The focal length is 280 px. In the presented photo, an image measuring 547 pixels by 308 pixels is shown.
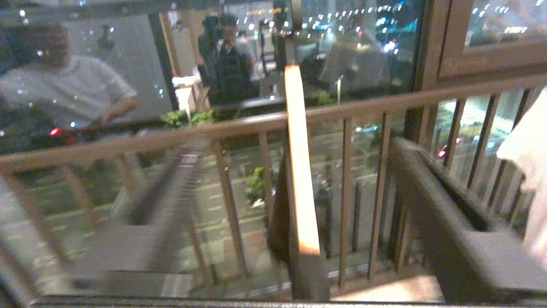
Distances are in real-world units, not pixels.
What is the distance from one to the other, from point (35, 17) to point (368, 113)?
2.754ft

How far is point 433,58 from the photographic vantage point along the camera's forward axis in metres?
0.822

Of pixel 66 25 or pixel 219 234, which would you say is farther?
pixel 219 234

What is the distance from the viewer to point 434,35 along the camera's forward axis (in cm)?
79.3

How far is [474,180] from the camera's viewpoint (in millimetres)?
1024

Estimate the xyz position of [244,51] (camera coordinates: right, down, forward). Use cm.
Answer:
(-8.1, -27.4, 72.8)

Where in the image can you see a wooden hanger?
(301, 171)

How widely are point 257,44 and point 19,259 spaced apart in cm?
92.0

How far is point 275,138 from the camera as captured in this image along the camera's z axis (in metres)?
0.777

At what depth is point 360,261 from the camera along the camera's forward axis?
1.102 meters

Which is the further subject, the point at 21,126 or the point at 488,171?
the point at 488,171

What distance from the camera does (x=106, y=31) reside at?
64.6cm

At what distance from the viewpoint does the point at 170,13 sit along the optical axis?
65.7 cm

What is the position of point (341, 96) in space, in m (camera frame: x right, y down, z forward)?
(0.198, -0.183, 0.838)

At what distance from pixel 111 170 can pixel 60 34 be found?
0.337 meters

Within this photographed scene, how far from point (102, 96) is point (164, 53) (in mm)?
196

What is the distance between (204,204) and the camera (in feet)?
2.707
